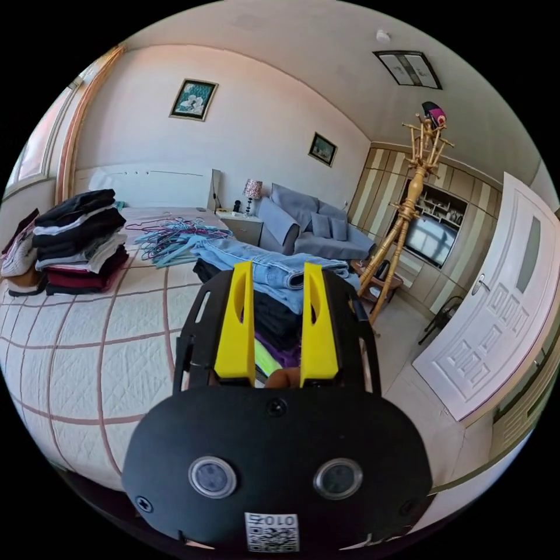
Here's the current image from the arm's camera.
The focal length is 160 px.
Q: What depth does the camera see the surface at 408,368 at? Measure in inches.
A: Around 56.1 inches.
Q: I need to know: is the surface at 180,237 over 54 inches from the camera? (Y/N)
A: N
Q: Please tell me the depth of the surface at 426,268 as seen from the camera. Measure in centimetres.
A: The camera is 259.0 centimetres from the surface at 426,268.
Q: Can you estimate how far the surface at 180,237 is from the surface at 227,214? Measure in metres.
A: Around 1.325 metres, point to point.
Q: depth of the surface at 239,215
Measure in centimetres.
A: Roughly 207.4 centimetres.
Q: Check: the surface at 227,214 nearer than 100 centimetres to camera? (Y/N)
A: N
